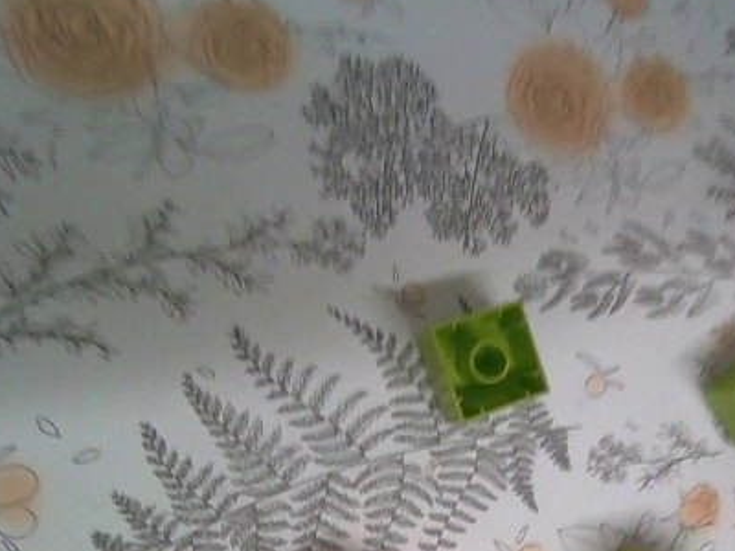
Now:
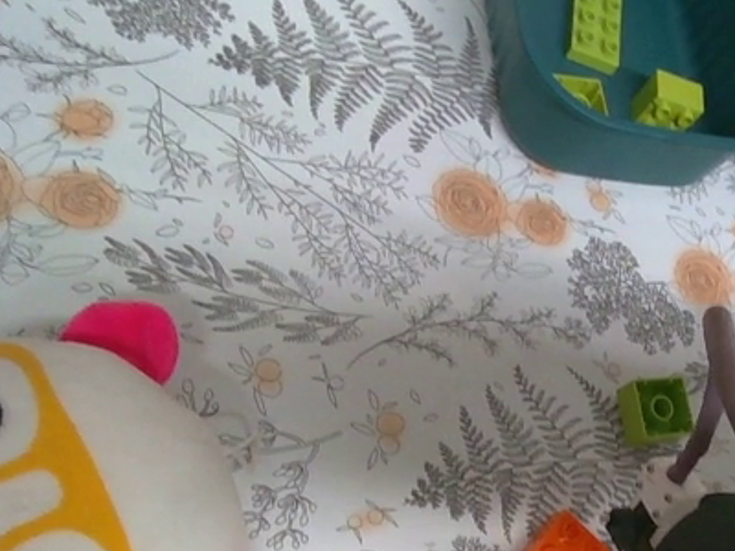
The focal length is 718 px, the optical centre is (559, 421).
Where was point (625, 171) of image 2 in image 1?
out of view
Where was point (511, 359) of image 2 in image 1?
[222, 318]
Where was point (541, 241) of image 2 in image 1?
[244, 83]
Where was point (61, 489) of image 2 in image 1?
out of view
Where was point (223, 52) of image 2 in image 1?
out of view
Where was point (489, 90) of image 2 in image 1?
out of view
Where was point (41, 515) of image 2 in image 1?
out of view
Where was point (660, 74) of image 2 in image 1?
out of view
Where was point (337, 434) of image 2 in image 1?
out of view
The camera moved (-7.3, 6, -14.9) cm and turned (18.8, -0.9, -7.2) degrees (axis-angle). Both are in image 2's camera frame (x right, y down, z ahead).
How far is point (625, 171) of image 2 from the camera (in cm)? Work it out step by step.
In image 1: out of view, so can't triangulate
Depth ≈ 40.0 cm
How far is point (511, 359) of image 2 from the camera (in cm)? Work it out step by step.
In image 1: (222, 318)
Lens distortion: small
Without the rotation = (222, 318) rotated by (-18.8, 0.9, 7.2) degrees = (237, 514)
Parallax in x = 237 - 511 = -274 px
Pixels from centre = 237 - 559 = -322 px
Depth = (focal length * move right - pixels from centre * move ahead) / parallax = (718 * (-7.3) - (-322) * (-14.9)) / (-274) = (-5241.4 - 4797.8) / (-274) = -10039.2 / (-274) = 36.6 cm
